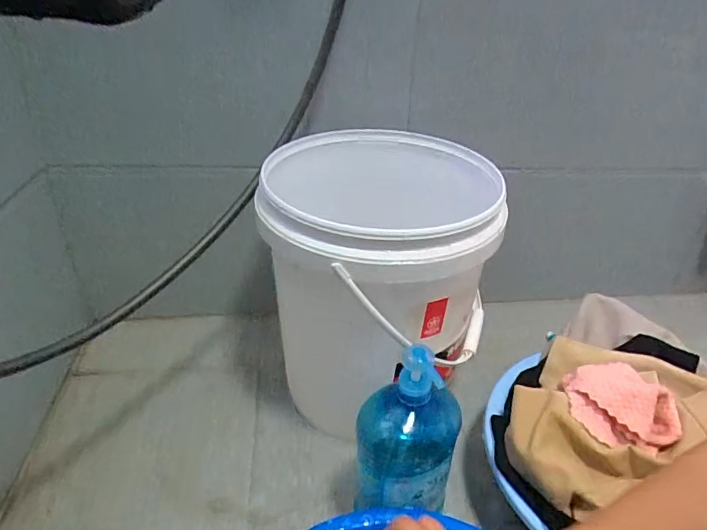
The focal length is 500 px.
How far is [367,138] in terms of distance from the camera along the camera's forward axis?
0.708m

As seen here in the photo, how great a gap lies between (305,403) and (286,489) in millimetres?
115

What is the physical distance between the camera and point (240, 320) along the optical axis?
32.67 inches

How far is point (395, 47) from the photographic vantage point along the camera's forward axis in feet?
2.158

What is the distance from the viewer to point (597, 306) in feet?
2.334

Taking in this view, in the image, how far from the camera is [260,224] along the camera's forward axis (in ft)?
1.868

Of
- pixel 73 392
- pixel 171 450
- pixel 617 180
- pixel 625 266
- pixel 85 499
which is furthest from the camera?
pixel 625 266

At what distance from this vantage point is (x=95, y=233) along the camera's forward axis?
75.2cm

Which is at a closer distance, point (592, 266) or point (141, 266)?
point (141, 266)

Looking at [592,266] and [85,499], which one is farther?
[592,266]

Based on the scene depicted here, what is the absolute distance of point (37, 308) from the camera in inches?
30.08

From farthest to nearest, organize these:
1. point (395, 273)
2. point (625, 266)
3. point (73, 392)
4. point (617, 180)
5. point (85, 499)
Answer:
point (625, 266) > point (617, 180) > point (73, 392) > point (85, 499) > point (395, 273)

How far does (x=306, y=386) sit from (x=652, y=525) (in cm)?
46.0

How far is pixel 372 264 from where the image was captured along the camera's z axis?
0.505 metres

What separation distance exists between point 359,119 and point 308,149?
0.500 ft

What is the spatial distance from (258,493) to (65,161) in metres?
0.500

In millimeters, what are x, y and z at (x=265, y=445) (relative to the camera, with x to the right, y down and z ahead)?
(-120, 247, 695)

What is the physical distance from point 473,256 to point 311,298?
0.704ft

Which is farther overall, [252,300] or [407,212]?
[252,300]

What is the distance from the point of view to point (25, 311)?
757 mm

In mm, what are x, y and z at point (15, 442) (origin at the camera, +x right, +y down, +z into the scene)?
(-420, 220, 647)

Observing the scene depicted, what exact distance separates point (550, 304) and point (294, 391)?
1.806ft

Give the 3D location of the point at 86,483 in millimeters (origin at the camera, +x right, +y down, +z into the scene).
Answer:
(-321, 264, 623)
